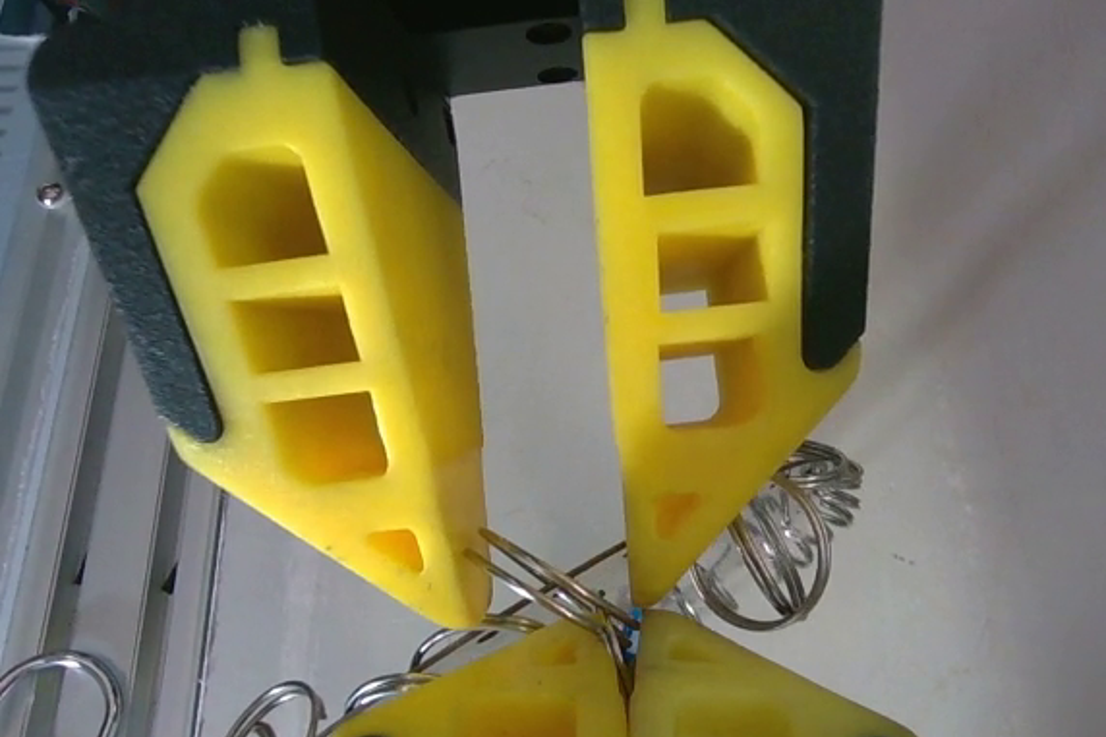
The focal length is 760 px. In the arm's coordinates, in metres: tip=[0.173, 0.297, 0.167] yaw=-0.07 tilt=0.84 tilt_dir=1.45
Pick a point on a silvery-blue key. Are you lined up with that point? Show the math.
Silvery-blue key: at (633, 631)
Going straight down, the gripper lands at: (594, 669)
Gap right in the image: about 0.000 m
Gap up in the image: about 0.002 m
Image right, in the arm's axes = (cos(yaw), sin(yaw)) = (cos(-0.07), sin(-0.07)) = (0.998, -0.070)
Image up, in the arm's axes = (-sin(yaw), cos(yaw)) = (0.070, 0.998)
Move = gap right * image right + gap up * image up = 0.000 * (0.998, -0.070) + 0.002 * (0.070, 0.998) = (0.000, 0.002) m
Target = tip + move = (0.173, 0.297) + (0.000, 0.002) = (0.173, 0.299) m
Distance to move = sqrt(0.000^2 + 0.002^2) = 0.002 m
Lined up (within 0.02 m)? 0.002 < 0.02, so yes
